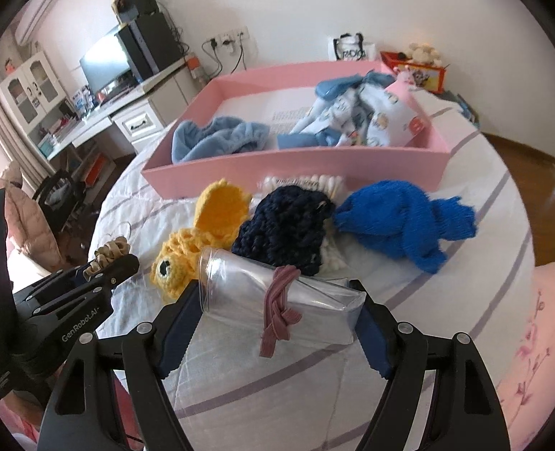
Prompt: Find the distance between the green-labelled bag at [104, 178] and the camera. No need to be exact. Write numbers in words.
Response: no green-labelled bag in view

Prompt: Locate a scrunchie with one point.
Response: [110, 250]

